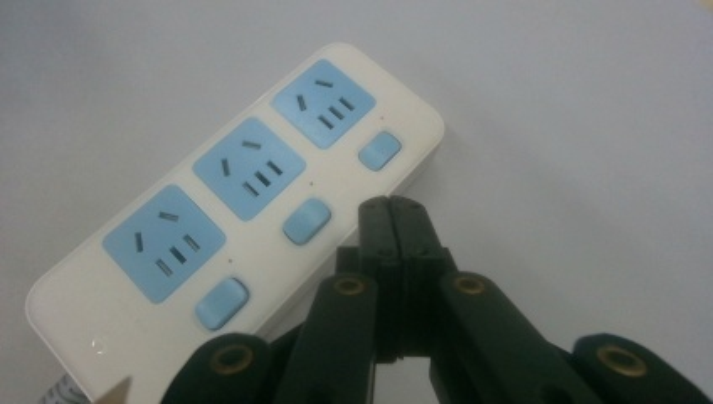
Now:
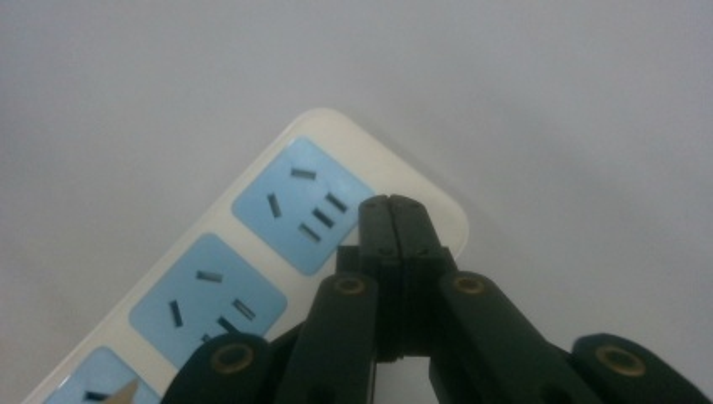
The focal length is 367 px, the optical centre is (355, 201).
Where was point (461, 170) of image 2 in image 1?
[446, 107]
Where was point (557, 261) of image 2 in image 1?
[519, 178]
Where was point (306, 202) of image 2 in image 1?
[325, 101]
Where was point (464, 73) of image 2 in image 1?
[453, 38]
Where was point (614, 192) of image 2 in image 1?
[569, 132]
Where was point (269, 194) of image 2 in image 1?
[298, 95]
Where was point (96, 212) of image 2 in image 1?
[163, 119]
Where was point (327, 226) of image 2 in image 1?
[339, 118]
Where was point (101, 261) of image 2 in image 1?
[164, 153]
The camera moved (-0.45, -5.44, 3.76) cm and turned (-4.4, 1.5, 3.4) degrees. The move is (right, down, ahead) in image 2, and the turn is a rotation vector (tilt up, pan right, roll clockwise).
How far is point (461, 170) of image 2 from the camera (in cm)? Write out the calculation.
In image 1: (446, 107)
Lens distortion: small
With the camera's turn undone = (446, 107) rotated by (4.4, -1.5, -3.4) degrees = (431, 72)
Disparity in y = 72 - 170 = -98 px
Pixels from centre = 72 - 201 = -129 px
Depth = (focal length * move down - pixels from centre * move ahead) / disparity = (367 * (-5.44) - (-129) * 3.76) / (-98) = (-1996.48 - (-485.04)) / (-98) = -1511.44 / (-98) = 15.4 cm
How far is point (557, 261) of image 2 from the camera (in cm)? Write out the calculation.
In image 1: (519, 178)
Lens distortion: small
With the camera's turn undone = (519, 178) rotated by (4.4, -1.5, -3.4) degrees = (507, 141)
Disparity in y = 141 - 261 = -120 px
Pixels from centre = 141 - 201 = -60 px
Depth = (focal length * move down - pixels from centre * move ahead) / disparity = (367 * (-5.44) - (-60) * 3.76) / (-120) = (-1996.48 - (-225.6)) / (-120) = -1770.88 / (-120) = 14.8 cm
